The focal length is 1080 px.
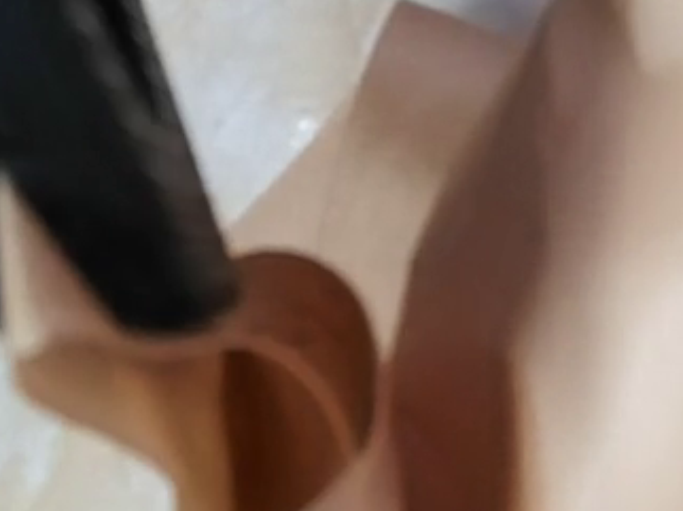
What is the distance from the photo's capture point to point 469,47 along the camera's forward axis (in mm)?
167

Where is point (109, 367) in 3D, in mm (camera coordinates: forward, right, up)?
(67, -15, -7)

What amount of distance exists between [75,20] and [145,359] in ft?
0.07

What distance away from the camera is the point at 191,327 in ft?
0.23

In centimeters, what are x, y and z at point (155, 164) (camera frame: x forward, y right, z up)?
(6.9, -1.2, 0.6)

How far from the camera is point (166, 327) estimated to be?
0.07m

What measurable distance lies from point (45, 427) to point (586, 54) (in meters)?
0.14

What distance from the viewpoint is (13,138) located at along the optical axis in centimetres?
6.5

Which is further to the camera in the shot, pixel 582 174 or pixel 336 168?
pixel 336 168

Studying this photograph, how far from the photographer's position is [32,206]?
0.07m

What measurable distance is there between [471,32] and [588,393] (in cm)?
9.6

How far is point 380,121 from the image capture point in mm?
170

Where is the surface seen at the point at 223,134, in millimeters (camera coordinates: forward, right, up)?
(197, -22, 22)

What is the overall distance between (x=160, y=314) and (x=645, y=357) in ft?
0.12

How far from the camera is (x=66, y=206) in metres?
0.07

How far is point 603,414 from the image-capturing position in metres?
0.08

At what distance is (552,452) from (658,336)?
13 mm

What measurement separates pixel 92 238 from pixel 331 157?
114mm

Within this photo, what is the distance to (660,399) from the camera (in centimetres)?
8.1

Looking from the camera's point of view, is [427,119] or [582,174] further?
[427,119]
